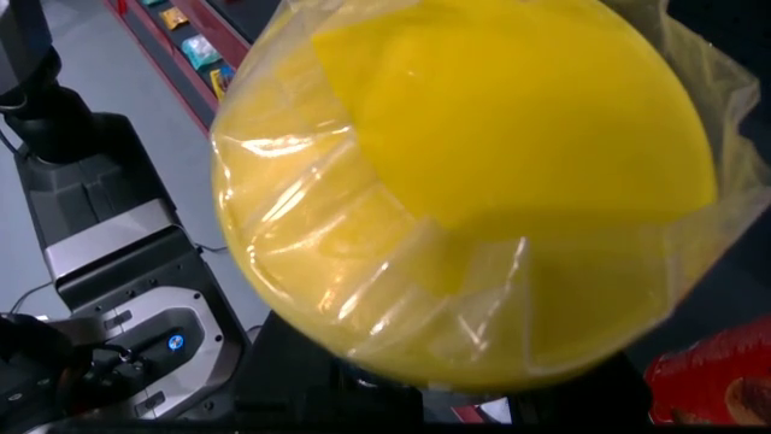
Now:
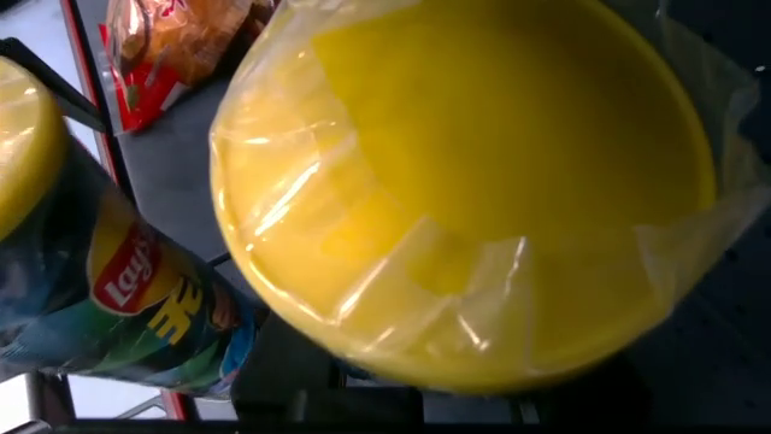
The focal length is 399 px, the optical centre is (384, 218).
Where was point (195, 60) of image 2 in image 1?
out of view
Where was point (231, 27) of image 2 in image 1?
out of view
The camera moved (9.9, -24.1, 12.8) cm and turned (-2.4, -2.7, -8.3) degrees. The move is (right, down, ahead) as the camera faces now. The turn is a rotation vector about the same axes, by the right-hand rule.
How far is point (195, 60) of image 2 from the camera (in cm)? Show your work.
Match in image 1: out of view, so can't triangulate
Depth ~ 36.5 cm
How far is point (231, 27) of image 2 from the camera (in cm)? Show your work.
Match in image 1: out of view, so can't triangulate
Depth ~ 34.8 cm
